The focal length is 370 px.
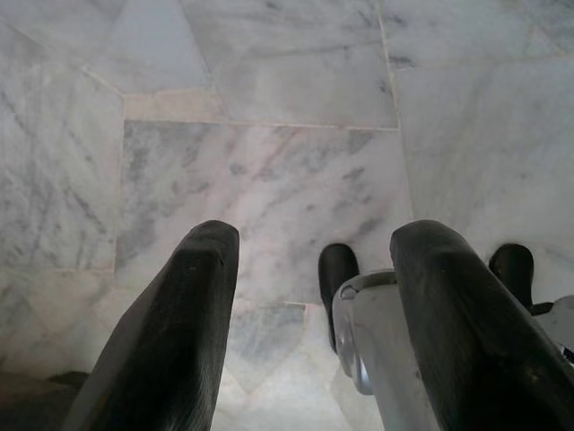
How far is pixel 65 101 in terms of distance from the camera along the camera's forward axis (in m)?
0.676

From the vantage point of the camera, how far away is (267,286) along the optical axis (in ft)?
2.116

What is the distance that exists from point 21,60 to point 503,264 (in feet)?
3.081

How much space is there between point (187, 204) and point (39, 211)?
11.27 inches

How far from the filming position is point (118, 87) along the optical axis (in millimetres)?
667

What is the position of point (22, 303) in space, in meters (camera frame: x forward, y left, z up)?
(0.680, 0.500, -0.169)

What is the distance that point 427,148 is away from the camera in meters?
0.631

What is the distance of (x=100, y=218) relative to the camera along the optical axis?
0.669 metres

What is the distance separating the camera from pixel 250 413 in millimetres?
645

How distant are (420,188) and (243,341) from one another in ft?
1.345

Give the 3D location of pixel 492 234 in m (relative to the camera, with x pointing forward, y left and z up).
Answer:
(0.624, -0.347, -0.036)

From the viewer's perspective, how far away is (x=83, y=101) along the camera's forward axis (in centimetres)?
67.3

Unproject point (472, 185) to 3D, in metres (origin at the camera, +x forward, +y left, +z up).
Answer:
(0.627, -0.313, 0.049)

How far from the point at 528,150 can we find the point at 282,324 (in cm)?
51.9

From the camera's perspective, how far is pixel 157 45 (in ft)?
2.171

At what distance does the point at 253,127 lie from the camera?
0.649m

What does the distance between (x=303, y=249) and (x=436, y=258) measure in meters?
0.568

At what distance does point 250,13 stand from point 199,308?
698mm
